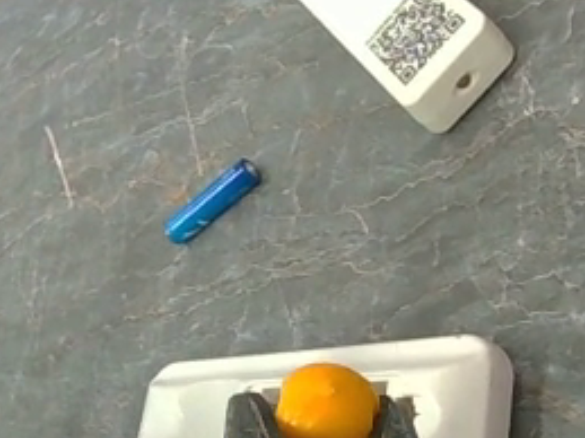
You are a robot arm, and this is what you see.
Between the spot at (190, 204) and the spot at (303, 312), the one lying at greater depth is the spot at (190, 204).
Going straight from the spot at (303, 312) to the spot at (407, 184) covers 2.1 inches.
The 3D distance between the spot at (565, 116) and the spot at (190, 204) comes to 5.7 inches.
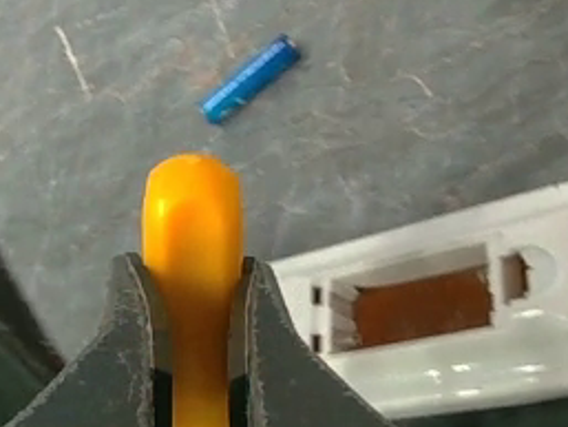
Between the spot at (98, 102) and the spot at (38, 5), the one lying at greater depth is the spot at (38, 5).
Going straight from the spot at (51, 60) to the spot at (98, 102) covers 2.3 inches.
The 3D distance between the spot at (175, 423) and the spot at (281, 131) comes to 6.7 inches.
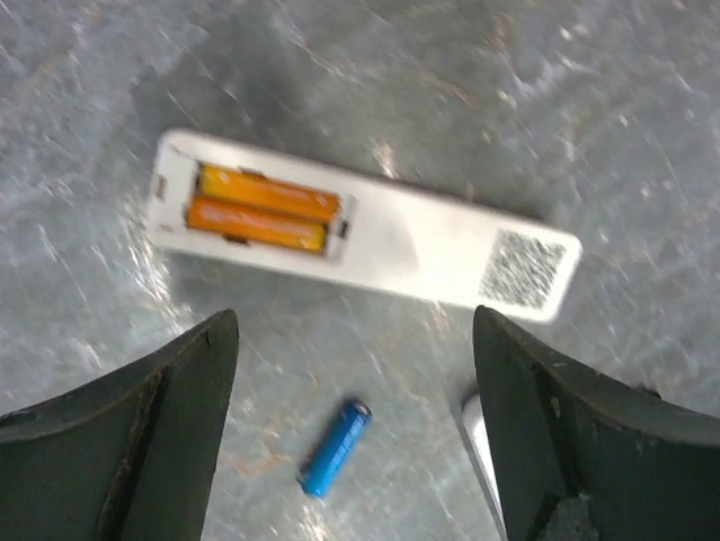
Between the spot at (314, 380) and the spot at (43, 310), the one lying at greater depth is the spot at (314, 380).
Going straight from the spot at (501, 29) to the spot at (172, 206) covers 5.0 inches.
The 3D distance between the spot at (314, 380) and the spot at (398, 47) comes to 5.0 inches.
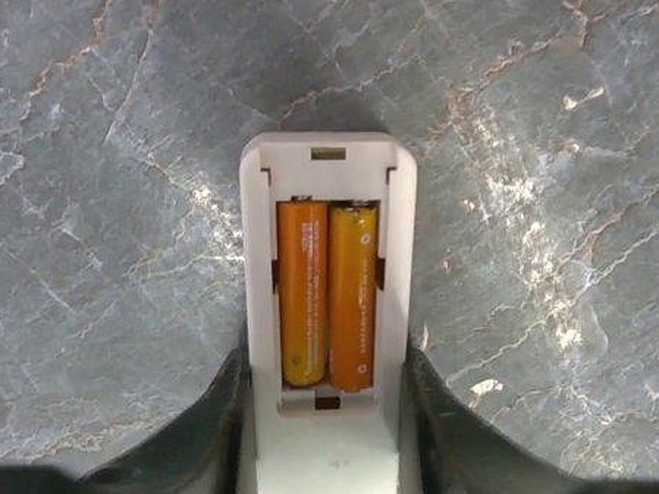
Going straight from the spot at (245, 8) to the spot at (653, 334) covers 5.0 inches.
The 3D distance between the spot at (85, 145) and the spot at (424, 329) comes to 3.6 inches.
